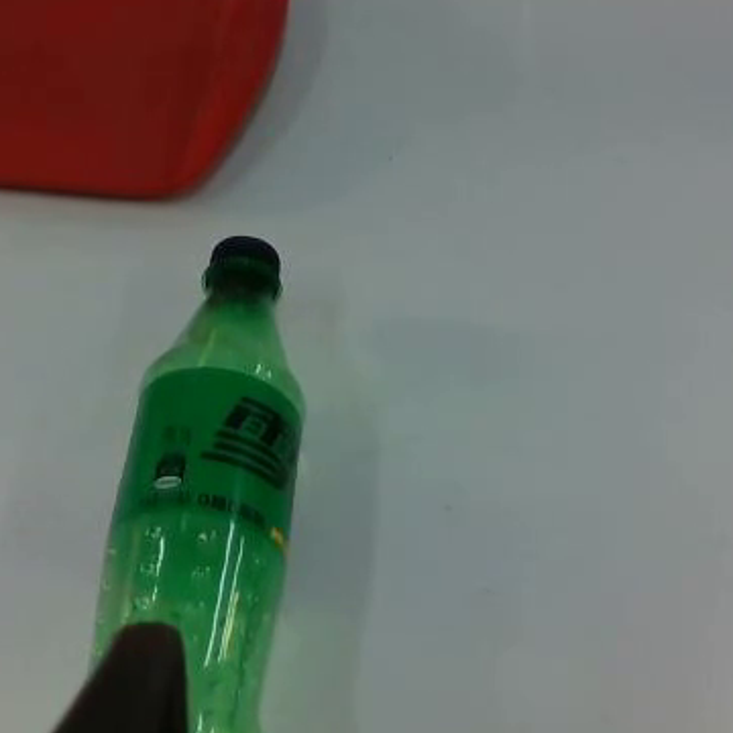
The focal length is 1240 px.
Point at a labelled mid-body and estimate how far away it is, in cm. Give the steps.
Position in the image: (227, 434)
Edge pixels: (110, 517), (288, 535)
Size in pixels = sqrt((288 - 110)^2 + (535 - 517)^2) = 179 px
True size ≈ 5.9 cm
Depth = focal length * true size / size in pixels = 1240 * 5.9 / 179 = 40.9 cm
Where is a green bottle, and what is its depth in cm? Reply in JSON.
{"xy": [212, 518], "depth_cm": 39.0}
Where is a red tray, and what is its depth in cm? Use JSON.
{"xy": [41, 47], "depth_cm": 64.2}
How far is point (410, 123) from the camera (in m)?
0.605
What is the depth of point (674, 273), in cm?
53.7
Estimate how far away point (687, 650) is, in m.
0.423
